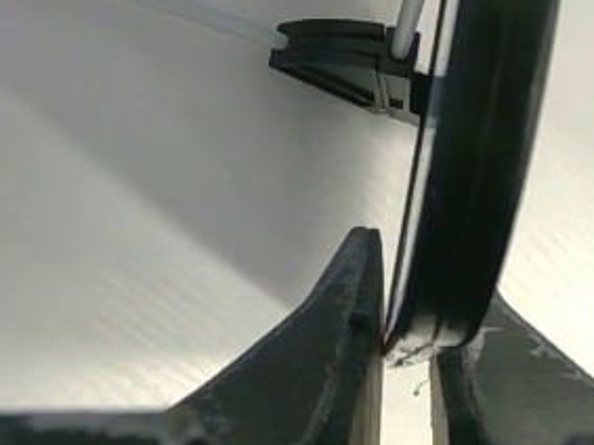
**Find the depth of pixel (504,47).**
The camera is 67mm from pixel (504,47).

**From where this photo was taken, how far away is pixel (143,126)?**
238mm.

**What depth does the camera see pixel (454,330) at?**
80mm.

